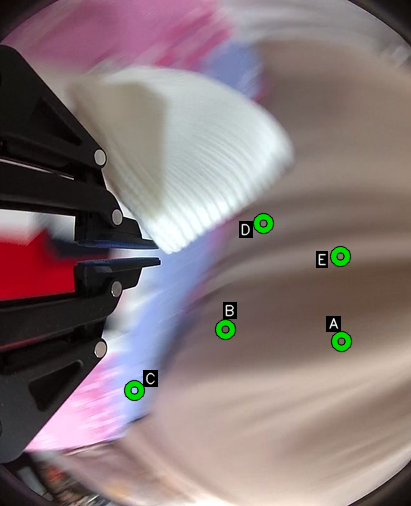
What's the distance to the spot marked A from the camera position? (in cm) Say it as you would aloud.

Twenty-five centimetres

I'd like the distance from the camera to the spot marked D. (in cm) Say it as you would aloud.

Forty-five centimetres

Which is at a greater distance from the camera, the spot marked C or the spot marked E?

The spot marked C

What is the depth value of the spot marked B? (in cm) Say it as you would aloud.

Forty-four centimetres

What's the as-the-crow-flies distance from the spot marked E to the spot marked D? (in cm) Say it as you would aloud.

Twenty centimetres

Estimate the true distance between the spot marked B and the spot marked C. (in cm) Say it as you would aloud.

Thirty-one centimetres

